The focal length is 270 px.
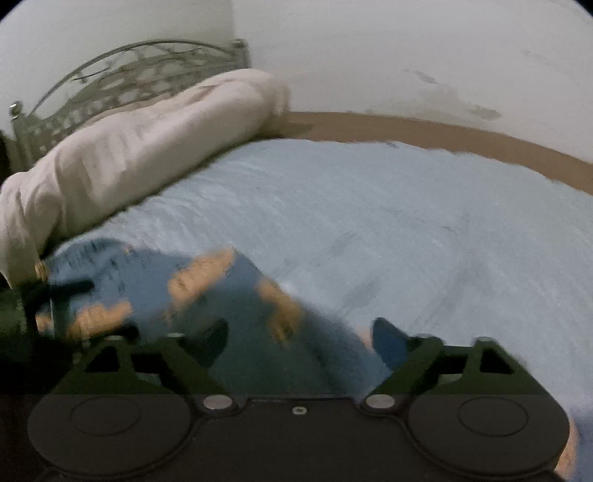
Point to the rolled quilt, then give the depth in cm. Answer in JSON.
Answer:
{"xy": [148, 133], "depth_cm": 50.4}

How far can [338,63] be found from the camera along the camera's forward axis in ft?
4.064

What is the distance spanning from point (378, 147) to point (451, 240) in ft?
1.207

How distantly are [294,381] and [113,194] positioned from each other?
0.506 meters

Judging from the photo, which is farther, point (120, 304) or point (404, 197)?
point (404, 197)

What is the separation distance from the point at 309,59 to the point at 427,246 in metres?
1.542

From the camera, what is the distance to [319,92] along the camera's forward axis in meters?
1.418

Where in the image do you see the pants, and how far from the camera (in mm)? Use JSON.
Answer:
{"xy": [222, 297], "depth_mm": 213}

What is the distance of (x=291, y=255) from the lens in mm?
272

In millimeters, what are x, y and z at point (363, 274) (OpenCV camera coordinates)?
(54, 17, 234)

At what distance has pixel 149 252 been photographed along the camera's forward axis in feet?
0.909

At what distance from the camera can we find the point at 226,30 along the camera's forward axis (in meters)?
1.370

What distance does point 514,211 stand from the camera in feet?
0.906

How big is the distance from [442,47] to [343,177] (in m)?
1.087

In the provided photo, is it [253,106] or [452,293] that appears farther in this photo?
[253,106]

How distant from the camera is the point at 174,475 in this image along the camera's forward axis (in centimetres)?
3.2

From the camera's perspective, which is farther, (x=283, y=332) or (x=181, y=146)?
(x=181, y=146)

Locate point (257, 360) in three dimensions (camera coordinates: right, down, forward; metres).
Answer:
(-0.027, 0.066, 0.164)

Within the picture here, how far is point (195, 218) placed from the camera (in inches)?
14.97
